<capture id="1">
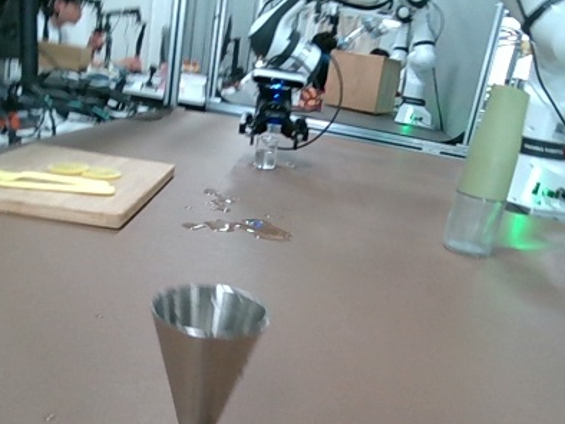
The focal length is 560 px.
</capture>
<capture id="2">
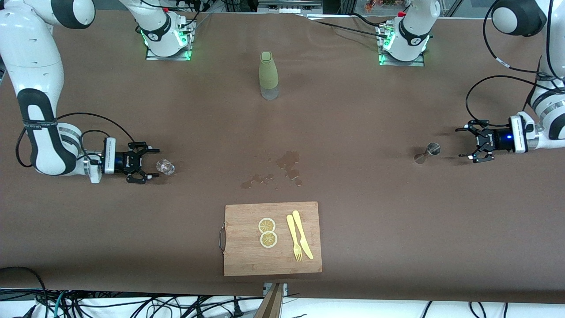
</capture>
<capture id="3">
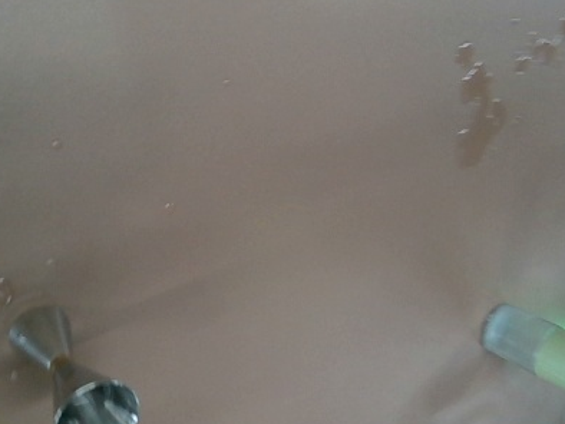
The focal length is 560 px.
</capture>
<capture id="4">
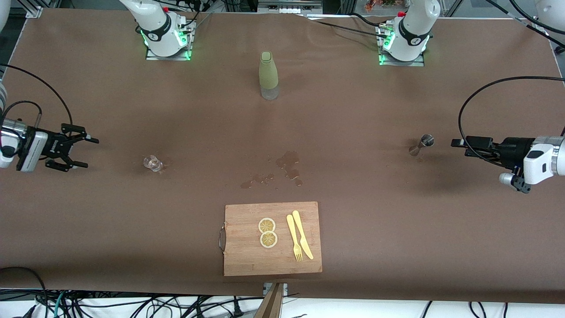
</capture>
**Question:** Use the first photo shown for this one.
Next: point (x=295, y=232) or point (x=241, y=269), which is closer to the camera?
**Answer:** point (x=241, y=269)

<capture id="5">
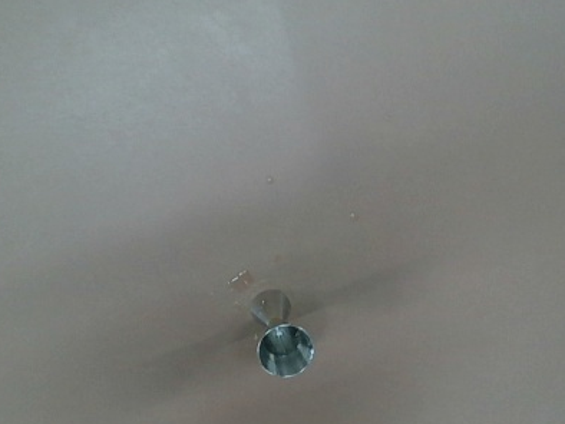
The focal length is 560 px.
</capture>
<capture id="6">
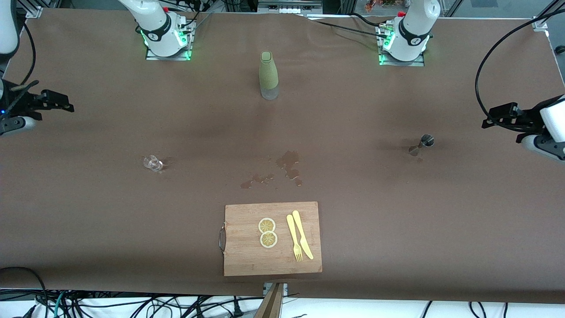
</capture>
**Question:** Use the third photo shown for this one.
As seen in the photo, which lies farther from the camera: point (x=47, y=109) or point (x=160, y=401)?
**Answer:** point (x=160, y=401)

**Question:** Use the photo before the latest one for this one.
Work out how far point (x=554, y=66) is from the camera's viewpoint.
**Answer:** about 564 millimetres

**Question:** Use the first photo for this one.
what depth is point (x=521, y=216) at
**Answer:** about 1144 millimetres

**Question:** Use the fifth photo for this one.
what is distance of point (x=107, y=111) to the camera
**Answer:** about 514 millimetres

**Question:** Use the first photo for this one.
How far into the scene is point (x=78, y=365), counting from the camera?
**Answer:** about 363 millimetres

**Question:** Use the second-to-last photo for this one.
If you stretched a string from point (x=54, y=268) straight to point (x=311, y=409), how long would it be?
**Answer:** about 304 millimetres

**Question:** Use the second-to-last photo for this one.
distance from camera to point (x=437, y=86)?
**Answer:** about 552 millimetres

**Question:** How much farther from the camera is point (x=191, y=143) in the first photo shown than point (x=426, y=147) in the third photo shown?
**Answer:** 735 millimetres

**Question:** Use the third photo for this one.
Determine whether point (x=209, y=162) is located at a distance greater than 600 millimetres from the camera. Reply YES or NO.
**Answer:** NO

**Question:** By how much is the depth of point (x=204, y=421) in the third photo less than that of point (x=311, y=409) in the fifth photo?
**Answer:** 97 millimetres

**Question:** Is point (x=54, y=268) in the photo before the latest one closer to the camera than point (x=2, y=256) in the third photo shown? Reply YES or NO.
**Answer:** NO

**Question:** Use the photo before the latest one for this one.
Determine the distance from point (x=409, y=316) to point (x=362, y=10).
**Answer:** about 310 millimetres

